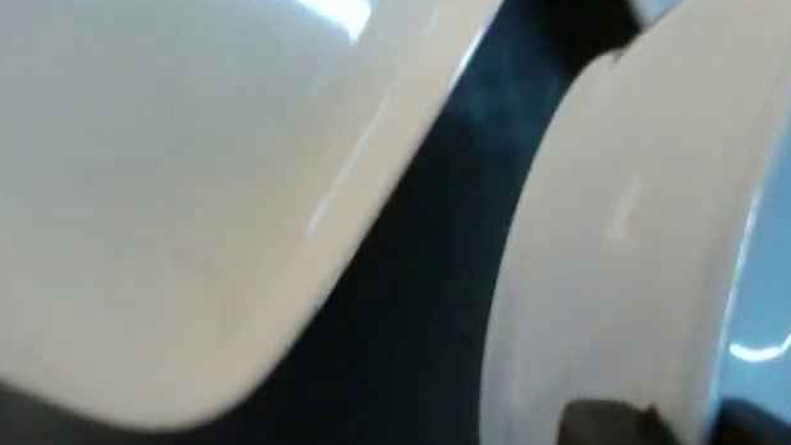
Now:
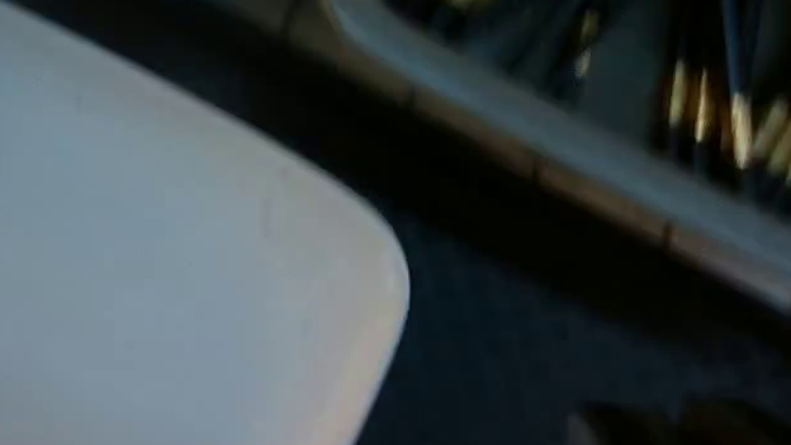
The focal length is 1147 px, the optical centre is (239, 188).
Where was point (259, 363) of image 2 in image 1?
out of view
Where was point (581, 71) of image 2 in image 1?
out of view
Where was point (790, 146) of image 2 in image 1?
out of view
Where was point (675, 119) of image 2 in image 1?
out of view
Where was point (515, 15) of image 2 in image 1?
out of view
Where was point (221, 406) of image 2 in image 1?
out of view
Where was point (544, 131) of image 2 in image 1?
out of view
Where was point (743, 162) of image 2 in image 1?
out of view
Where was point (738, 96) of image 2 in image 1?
out of view
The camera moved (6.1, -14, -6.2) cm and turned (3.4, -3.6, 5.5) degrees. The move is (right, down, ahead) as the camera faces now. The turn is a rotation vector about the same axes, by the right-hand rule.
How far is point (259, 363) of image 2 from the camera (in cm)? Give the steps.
Same point in image 1: out of view, so can't triangulate
Estimated depth ≈ 34.7 cm
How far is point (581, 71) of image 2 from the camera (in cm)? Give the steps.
Same point in image 1: out of view, so can't triangulate
Estimated depth ≈ 37.0 cm
